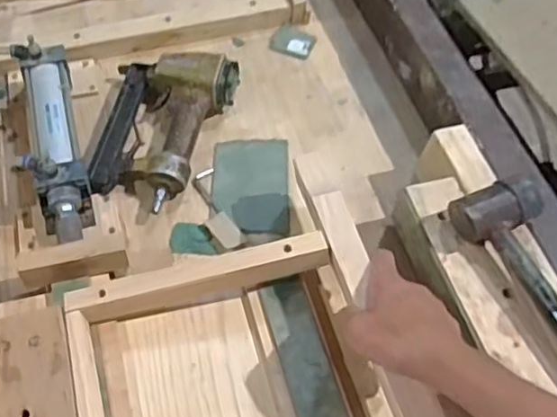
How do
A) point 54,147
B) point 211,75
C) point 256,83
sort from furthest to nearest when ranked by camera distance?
point 256,83
point 211,75
point 54,147

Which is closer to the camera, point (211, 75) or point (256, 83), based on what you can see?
point (211, 75)

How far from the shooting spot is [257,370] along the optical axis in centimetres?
65.4

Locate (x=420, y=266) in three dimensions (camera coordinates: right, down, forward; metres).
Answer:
(0.148, 0.061, 0.727)

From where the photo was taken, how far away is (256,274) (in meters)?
0.70

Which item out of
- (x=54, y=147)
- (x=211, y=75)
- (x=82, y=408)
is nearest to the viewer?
(x=82, y=408)

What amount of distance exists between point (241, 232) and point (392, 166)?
8.57 inches

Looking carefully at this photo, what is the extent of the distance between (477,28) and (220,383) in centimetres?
53.0

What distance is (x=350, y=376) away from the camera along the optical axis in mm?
680

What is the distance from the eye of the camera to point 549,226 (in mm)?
695

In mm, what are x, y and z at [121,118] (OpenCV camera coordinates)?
(-200, -115, 770)

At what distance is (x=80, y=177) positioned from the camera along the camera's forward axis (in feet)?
2.28

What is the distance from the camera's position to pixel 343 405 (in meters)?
0.64

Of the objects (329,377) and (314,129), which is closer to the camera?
(329,377)

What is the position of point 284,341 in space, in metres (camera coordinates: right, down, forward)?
(0.003, 0.135, 0.664)

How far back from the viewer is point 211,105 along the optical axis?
0.80m

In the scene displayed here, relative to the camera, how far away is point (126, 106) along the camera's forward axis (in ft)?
2.60

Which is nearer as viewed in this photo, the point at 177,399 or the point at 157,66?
the point at 177,399

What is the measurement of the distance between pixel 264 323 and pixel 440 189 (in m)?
0.24

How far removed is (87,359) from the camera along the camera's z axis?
0.60 m

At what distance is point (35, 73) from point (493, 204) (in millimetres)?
551

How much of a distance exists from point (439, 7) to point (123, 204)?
499 mm

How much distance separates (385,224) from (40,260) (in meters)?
0.40
